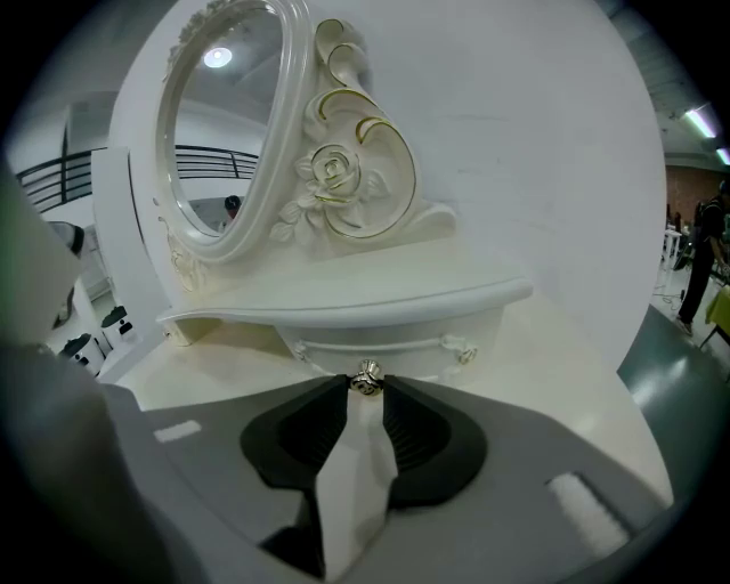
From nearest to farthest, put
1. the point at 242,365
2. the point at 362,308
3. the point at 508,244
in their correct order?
1. the point at 362,308
2. the point at 508,244
3. the point at 242,365

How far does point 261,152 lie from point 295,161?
5.4 cm

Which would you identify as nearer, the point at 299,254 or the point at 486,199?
the point at 486,199

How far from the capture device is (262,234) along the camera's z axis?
0.234 meters

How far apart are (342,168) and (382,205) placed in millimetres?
58

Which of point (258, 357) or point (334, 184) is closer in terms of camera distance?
point (334, 184)

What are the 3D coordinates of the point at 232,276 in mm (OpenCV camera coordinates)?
(-265, -26, 292)

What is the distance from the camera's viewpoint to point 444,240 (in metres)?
0.180

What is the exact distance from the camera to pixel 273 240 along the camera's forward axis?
23.6 cm

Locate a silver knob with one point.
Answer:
(366, 378)

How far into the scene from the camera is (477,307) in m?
0.071

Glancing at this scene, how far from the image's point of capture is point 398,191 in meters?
0.162

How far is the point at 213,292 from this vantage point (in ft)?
1.069

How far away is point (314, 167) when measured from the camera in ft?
0.544

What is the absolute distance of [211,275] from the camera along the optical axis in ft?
1.024

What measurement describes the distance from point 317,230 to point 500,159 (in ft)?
0.748

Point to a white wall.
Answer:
(549, 137)

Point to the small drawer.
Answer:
[392, 341]

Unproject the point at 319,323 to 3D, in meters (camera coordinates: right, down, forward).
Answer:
(-0.025, 0.019, 0.093)

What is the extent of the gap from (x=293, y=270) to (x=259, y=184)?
13.2 cm
